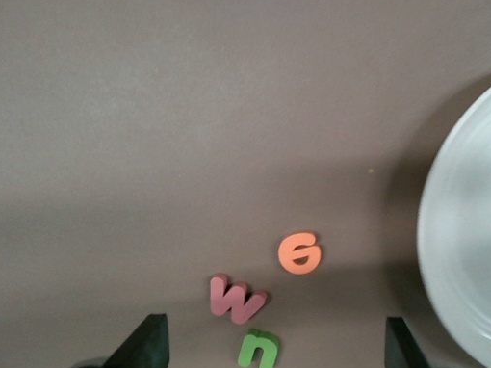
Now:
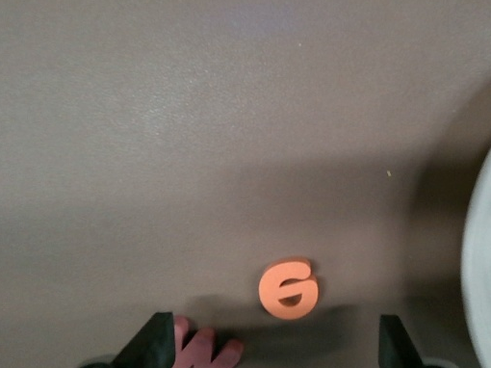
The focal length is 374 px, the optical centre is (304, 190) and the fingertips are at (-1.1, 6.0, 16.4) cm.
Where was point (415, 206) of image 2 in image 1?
[390, 194]
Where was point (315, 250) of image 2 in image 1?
[318, 225]
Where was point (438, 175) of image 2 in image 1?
[406, 173]
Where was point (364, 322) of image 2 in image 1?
[353, 276]
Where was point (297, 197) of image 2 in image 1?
[306, 188]
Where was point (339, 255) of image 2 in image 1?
[335, 229]
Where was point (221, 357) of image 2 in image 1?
[251, 301]
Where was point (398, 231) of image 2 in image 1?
[378, 212]
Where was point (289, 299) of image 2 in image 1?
[300, 259]
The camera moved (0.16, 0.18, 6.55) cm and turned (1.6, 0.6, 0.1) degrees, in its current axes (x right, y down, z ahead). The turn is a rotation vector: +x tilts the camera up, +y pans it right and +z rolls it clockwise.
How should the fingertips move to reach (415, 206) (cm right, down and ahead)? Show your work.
Match in image 1: (390, 194)
Lens distortion: small
Without the rotation = (390, 194) rotated by (-1.6, -0.6, -0.1) degrees = (386, 204)
Disparity in x = 386 − 415 = -29 px
Pixels from centre = 386 − 304 = 82 px
Depth = (focal length × move right − pixels from centre × move ahead) / disparity = (374 × 0.16 − 82 × 6.55) / (-29) = (59.84 − 537.1) / (-29) = -477.26 / (-29) = 16.5 cm
Right of the camera = (x − centre x) × depth / focal length = (415 − 304) × 16.5 / 374 = 4.9 cm
Down from the camera = (y − centre y) × depth / focal length = (206 − 190) × 16.5 / 374 = 0.7 cm
Offset = (right, down, depth) − fingertips = (4.9, 0.7, 16.5) − (-1.1, 6.0, 16.4) = (6.0, -5.3, 0.1) cm
Would the fingertips close on that exact spot? no
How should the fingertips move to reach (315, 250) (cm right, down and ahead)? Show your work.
Match in image 1: (318, 225)
Lens distortion: small
Without the rotation = (318, 225) rotated by (-1.6, -0.6, -0.1) degrees = (314, 236)
Disparity in y = 236 − 250 = -14 px
Pixels from centre = 236 − 190 = 46 px
Depth = (focal length × move down − pixels from centre × move ahead) / disparity = (374 × 0.18 − 46 × 6.55) / (-14) = (67.32 − 301.3) / (-14) = -233.98 / (-14) = 16.7 cm
Right of the camera = (x − centre x) × depth / focal length = (315 − 304) × 16.7 / 374 = 0.5 cm
Down from the camera = (y − centre y) × depth / focal length = (250 − 190) × 16.7 / 374 = 2.7 cm
Offset = (right, down, depth) − fingertips = (0.5, 2.7, 16.7) − (-1.1, 6.0, 16.4) = (1.6, -3.3, 0.3) cm
Would the fingertips close on that exact spot? no
